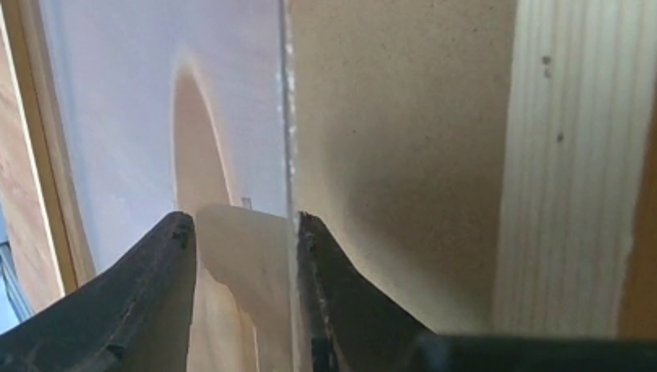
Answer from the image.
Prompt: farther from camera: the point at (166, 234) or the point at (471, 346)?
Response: The point at (166, 234)

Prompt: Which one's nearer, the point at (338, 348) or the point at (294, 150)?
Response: The point at (338, 348)

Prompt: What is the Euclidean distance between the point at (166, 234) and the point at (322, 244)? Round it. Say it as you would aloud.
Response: Three centimetres

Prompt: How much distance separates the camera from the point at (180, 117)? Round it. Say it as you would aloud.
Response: Twenty-three centimetres

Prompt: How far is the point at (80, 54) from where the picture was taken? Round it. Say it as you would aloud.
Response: Thirty-one centimetres

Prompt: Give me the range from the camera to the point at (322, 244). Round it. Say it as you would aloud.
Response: Twelve centimetres

